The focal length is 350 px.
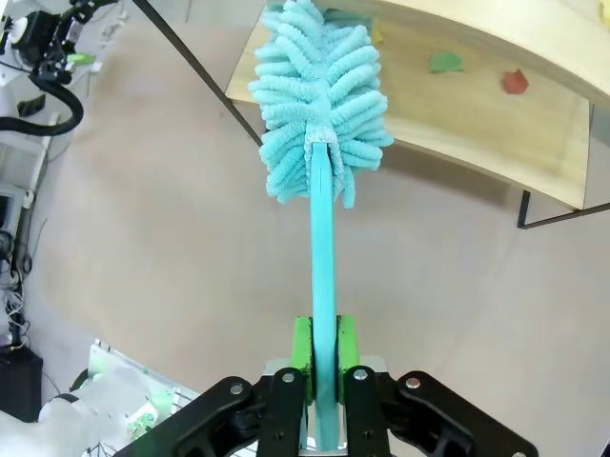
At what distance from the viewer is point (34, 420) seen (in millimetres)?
1456

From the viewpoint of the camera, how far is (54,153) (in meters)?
1.584

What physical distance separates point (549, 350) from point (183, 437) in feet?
1.804

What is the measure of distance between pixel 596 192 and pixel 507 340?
289 mm

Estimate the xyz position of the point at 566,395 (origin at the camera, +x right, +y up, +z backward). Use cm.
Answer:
(43.9, -26.6, -40.6)

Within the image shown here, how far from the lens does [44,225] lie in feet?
5.124

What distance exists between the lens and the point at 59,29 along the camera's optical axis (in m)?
0.325

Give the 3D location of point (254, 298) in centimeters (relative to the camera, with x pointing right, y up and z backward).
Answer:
(-7.0, -9.0, -48.4)

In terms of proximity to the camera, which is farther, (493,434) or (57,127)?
(57,127)

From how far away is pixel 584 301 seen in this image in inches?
16.18

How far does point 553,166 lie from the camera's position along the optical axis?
11.13 inches

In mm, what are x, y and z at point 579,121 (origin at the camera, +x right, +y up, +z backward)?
(307, 128, -278)

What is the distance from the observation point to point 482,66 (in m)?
0.299

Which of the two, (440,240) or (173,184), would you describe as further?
(173,184)

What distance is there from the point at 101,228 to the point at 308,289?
1.220 feet

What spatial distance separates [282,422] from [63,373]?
2.087 meters

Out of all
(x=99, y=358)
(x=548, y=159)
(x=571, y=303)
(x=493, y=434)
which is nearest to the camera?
(x=493, y=434)

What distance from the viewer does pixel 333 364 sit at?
0.411 ft

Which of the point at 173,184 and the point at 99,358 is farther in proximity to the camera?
the point at 99,358

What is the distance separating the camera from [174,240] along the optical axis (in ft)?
1.656

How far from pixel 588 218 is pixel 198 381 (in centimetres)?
67.7

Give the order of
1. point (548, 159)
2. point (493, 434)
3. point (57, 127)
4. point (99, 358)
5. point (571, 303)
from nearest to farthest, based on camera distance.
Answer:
point (493, 434)
point (548, 159)
point (571, 303)
point (57, 127)
point (99, 358)

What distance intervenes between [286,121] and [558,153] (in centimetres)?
31.2
